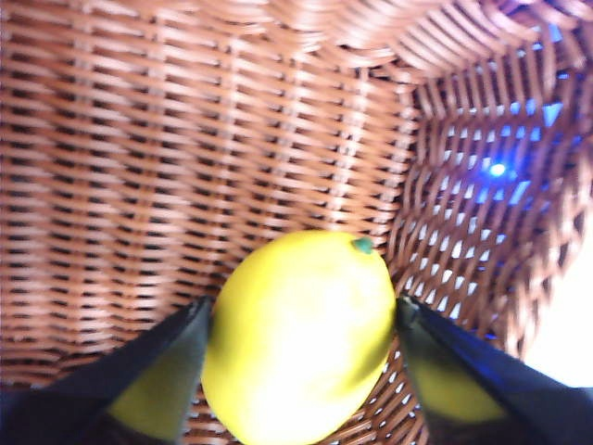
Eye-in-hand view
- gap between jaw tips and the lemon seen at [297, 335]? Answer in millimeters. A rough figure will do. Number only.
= 11
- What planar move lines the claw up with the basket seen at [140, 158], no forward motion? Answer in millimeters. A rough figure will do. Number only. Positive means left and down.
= (+55, -42)
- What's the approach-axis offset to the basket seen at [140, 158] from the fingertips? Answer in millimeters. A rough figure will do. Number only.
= 33
